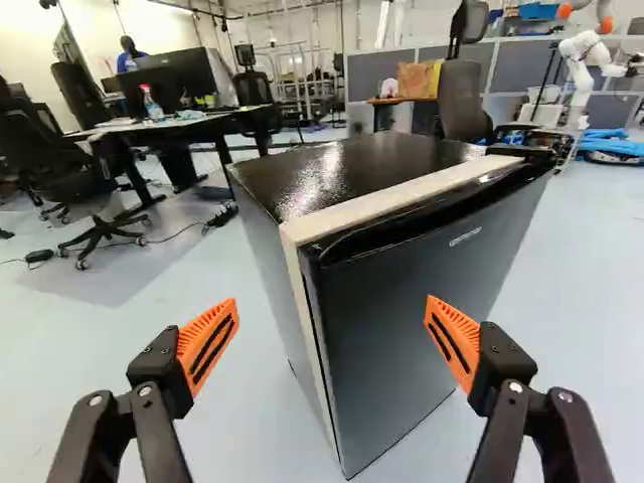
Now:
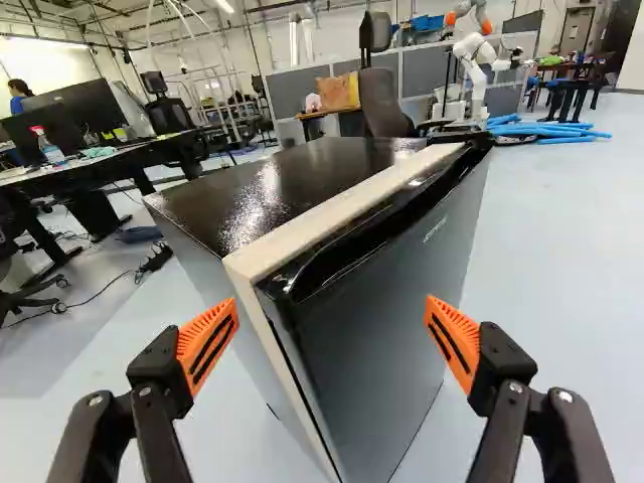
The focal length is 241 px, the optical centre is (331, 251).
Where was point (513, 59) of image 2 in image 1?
[630, 66]
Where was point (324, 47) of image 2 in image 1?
[416, 28]
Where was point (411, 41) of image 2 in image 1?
[512, 31]
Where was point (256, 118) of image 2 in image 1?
[330, 97]
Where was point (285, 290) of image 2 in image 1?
[318, 256]
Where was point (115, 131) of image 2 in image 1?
[206, 97]
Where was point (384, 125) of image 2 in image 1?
[459, 121]
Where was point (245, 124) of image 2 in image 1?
[318, 102]
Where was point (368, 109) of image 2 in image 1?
[445, 103]
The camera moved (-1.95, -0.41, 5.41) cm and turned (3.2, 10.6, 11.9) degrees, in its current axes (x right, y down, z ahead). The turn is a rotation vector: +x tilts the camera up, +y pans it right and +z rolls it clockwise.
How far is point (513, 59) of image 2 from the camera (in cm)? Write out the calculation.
Match in image 1: (630, 66)
Lens distortion: too large to triangulate
Depth by eye ≈ 227.7 cm
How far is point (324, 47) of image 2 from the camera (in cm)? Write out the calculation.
Match in image 1: (416, 28)
Lens distortion: small
Without the rotation = (416, 28) rotated by (-3.2, -10.6, -11.9) degrees = (324, 50)
Parallax in y = 50 − 47 = 3 px, too small to triangulate
Depth by eye ≈ 617.3 cm
